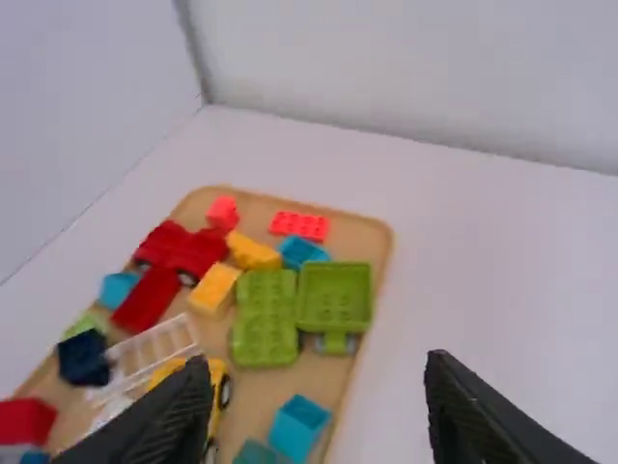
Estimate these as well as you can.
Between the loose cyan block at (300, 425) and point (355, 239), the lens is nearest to the loose cyan block at (300, 425).
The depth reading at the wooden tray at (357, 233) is 0.428 meters.
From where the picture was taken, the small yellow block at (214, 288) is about 0.362 meters away.
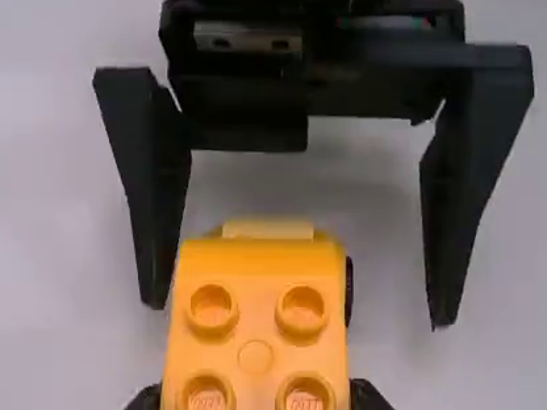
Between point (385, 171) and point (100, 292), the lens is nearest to point (100, 292).
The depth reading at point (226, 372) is 0.085 meters.
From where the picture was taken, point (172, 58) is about 0.182 meters away.
